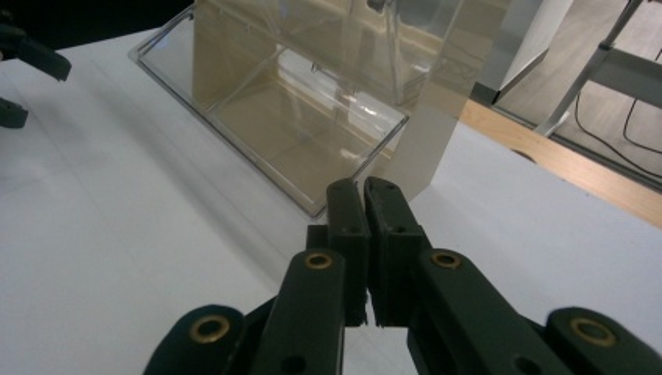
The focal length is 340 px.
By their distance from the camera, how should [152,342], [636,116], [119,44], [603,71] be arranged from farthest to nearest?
[636,116] > [603,71] > [119,44] > [152,342]

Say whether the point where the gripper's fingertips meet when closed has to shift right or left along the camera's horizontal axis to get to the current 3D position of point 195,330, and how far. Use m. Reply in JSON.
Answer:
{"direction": "left", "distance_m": 0.031}

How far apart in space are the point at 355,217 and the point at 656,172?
2.005 m

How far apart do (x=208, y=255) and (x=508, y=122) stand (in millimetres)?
441

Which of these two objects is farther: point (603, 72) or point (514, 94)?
point (514, 94)

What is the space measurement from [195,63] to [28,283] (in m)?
0.225

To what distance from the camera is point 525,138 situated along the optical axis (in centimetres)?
46.7

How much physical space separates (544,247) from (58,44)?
2.312ft

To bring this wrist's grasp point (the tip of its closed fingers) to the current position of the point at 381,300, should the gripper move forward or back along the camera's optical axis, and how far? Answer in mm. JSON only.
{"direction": "back", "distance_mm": 33}

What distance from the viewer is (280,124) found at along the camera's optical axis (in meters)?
0.356

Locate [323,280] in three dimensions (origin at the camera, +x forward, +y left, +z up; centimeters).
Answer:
(6.5, 0.1, -1.8)

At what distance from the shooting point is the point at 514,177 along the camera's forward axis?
379 mm

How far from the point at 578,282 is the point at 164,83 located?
16.02 inches

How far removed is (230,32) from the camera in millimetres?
330

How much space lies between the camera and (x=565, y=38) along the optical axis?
248.7 centimetres

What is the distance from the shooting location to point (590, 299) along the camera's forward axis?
0.932ft

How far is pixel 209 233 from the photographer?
29.3cm

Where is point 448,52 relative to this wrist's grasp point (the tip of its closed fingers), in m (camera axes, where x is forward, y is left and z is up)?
(0.103, -0.067, 0.092)

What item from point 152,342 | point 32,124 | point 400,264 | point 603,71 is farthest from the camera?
point 603,71

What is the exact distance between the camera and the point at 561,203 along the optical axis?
0.357 metres

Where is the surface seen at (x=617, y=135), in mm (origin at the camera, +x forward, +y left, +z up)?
(1657, -1413, 255)

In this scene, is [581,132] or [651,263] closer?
[651,263]

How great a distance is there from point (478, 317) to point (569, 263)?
321mm

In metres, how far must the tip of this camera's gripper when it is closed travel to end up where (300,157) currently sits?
0.224

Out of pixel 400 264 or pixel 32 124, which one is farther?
pixel 32 124

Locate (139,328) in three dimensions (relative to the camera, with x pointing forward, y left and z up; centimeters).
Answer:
(23.5, 13.3, -9.9)

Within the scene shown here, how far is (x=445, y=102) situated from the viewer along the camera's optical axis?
0.842 feet
